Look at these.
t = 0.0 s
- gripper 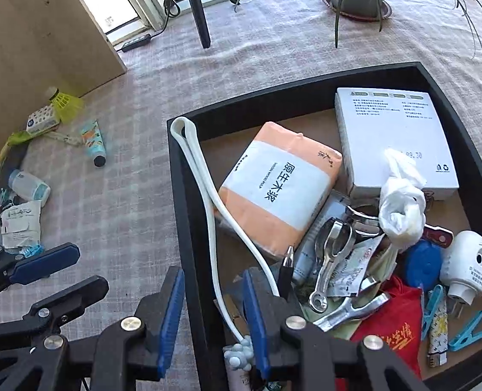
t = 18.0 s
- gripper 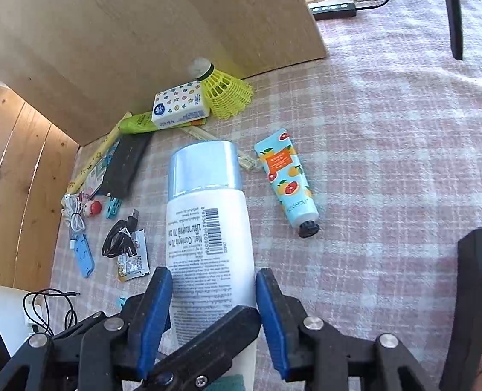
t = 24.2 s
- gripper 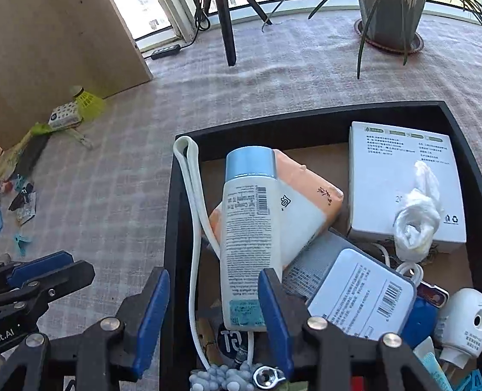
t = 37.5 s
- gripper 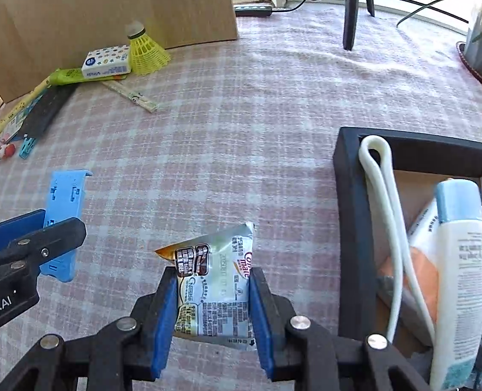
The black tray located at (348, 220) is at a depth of 7 in.
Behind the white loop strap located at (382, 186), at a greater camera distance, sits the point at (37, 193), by 4 in.
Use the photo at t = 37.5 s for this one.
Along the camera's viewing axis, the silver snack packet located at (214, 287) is 4 in out.
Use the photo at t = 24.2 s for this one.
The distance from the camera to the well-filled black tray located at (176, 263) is 8 in.
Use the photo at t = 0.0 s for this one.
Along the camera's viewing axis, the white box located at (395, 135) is 8 in out.
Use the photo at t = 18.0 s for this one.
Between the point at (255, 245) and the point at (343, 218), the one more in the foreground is the point at (343, 218).
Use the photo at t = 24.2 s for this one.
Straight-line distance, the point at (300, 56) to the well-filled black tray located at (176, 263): 13 in.
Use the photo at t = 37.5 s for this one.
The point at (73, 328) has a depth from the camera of 7 in.
